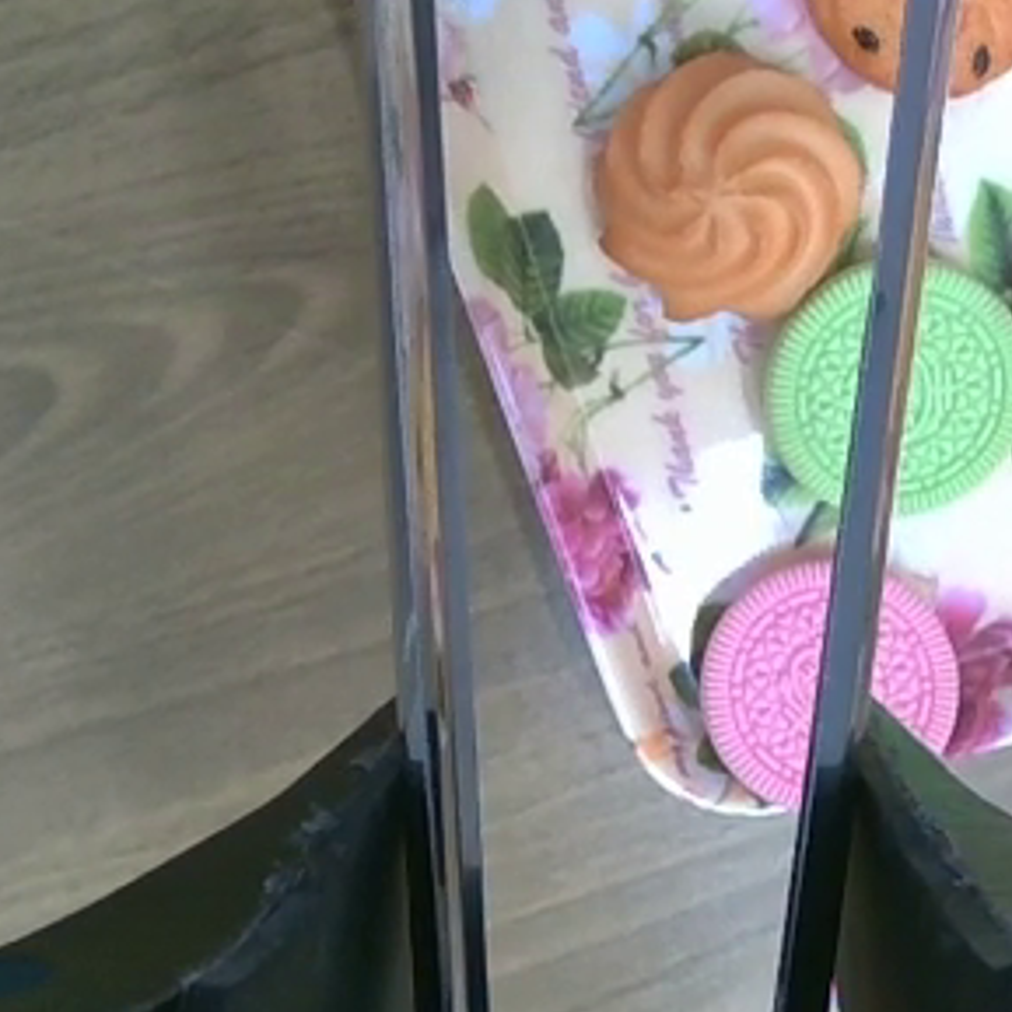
Q: Reading the picture as a north-up map, is the pink cookie near (761,656) further south than the orange swirl near (730,180)?
A: Yes.
Q: Trimming one side off the image so that the orange swirl near (730,180) stays in, which side goes, the right or left?
A: Left.
Q: Say someone nudges the pink cookie near (761,656) straight away from the middle of the picture. Would it slide left or right?
A: Right.
Q: If this photo were placed immediately to the right of another photo, would the pink cookie near (761,656) be closer to the join than to this photo's outer edge?
A: No.
